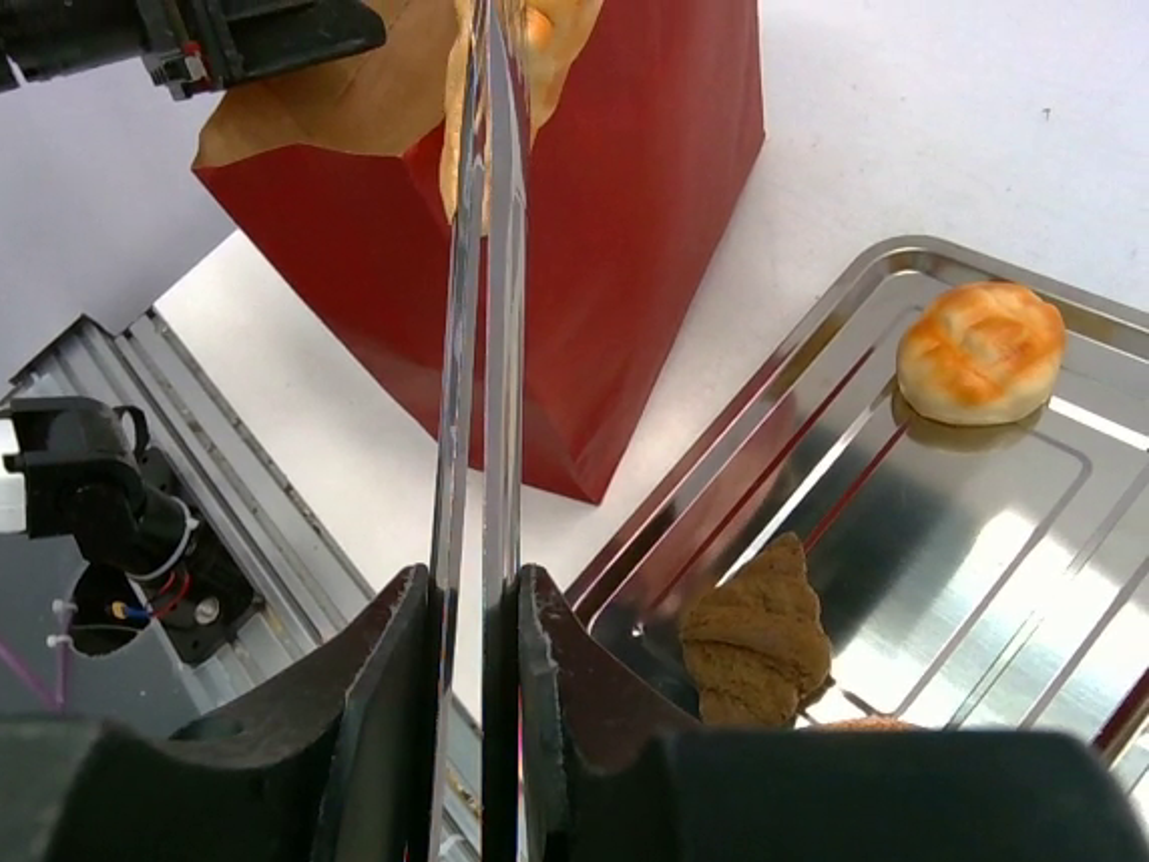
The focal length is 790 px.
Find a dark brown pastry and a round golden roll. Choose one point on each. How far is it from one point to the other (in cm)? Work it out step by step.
Dark brown pastry: pixel (758, 648), depth ≈ 36.9 cm
Round golden roll: pixel (981, 356), depth ≈ 40.2 cm
Gap across the image ≈ 19.1 cm
Depth gap = 40.2 − 36.9 = 3.3 cm
Distance = √(gap across the image² + depth gap²) = √(19.1² + 3.3²) = 19.4 cm
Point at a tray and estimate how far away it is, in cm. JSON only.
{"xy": [981, 567], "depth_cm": 40.0}
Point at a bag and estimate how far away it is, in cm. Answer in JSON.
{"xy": [320, 159], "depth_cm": 29.7}
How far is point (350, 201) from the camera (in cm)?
31.0
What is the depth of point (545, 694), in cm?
8.6
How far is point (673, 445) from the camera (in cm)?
49.3
